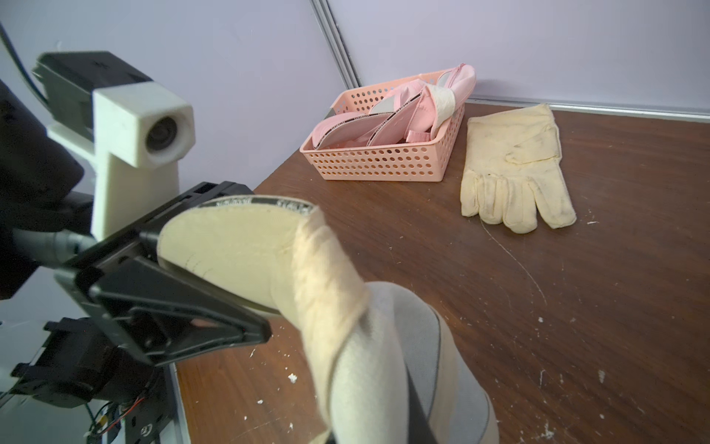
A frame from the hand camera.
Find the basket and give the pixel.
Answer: column 384, row 165
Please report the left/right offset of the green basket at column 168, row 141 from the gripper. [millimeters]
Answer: No green basket in view.
